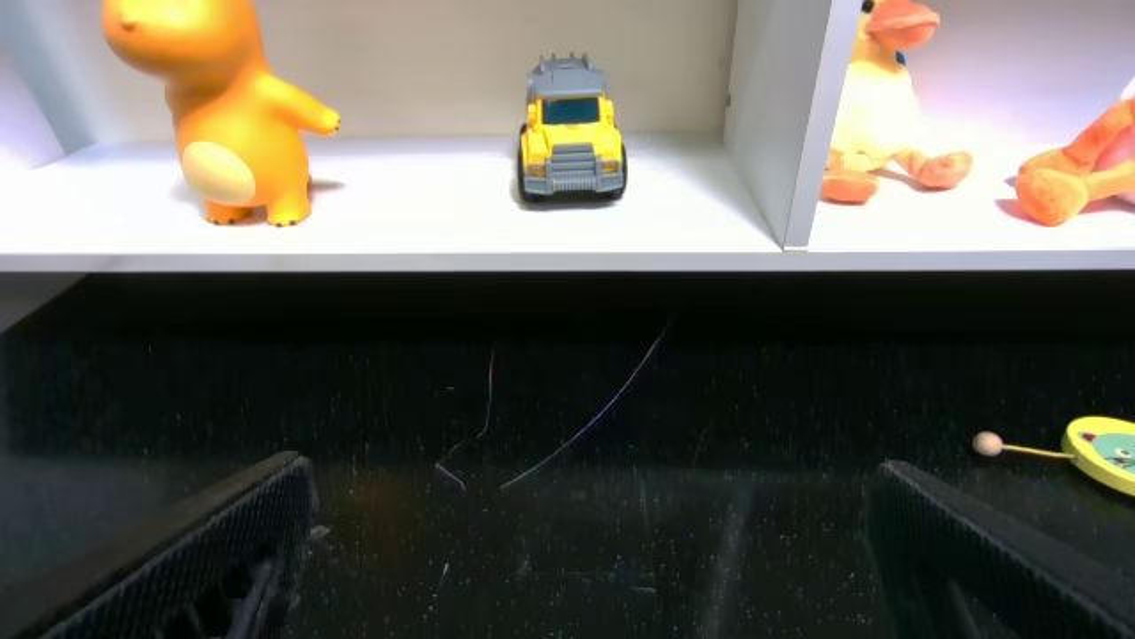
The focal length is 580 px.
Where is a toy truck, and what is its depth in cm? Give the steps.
Location: (573, 151)
Edges: (522, 128), (616, 128)
Span in pixels = 616 − 522 = 94 px
Physical span ≈ 5.4 cm
Depth = focal length × physical span / span in pixels = 580 × 5.4 / 94 = 33.3 cm
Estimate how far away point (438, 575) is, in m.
0.253
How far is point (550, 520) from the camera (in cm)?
27.6
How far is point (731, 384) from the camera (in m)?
0.355
